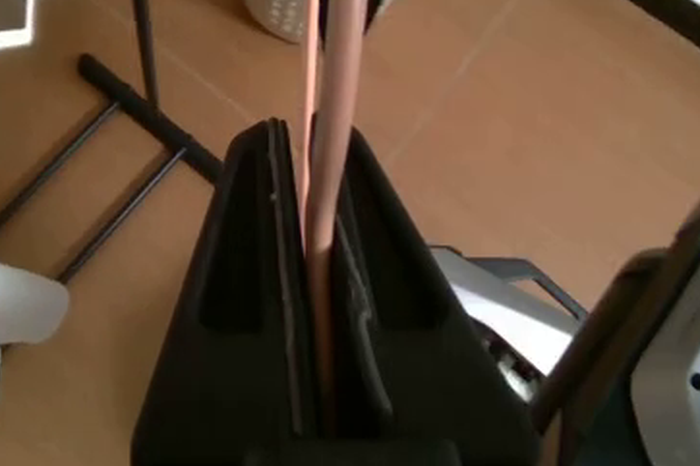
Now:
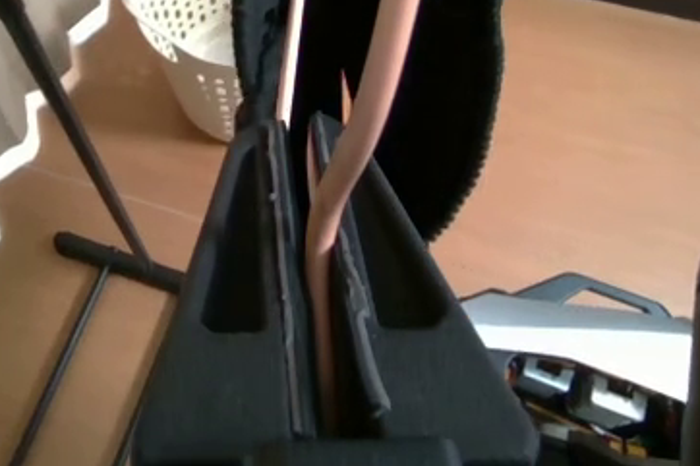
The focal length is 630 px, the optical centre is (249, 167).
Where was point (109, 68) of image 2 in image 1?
out of view
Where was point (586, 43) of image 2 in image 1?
[642, 69]
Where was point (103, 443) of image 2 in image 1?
[63, 251]
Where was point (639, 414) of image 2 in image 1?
[528, 397]
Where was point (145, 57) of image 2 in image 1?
out of view
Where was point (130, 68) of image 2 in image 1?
out of view
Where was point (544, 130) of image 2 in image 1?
[564, 134]
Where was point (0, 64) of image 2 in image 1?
out of view
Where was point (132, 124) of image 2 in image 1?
out of view
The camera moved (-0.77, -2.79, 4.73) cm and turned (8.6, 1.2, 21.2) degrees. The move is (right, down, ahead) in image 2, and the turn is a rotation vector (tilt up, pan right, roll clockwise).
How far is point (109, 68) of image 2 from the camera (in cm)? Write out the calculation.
Same point in image 1: out of view, so can't triangulate
Depth by eye ≈ 142.0 cm
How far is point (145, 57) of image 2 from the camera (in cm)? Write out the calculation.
Same point in image 1: out of view, so can't triangulate
Depth by eye ≈ 143.0 cm
